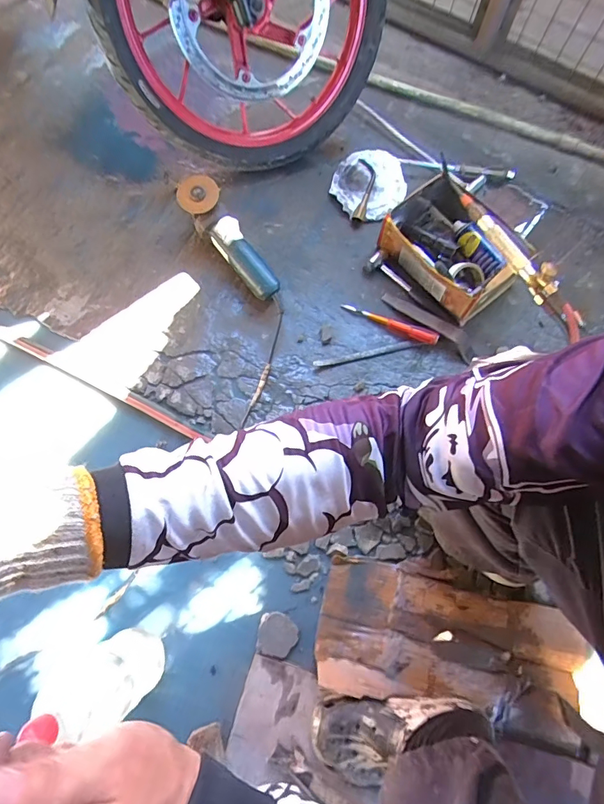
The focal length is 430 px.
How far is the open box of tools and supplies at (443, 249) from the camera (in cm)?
86.1
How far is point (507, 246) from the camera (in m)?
0.768
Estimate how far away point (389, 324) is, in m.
0.839
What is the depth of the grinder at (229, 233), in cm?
85.8
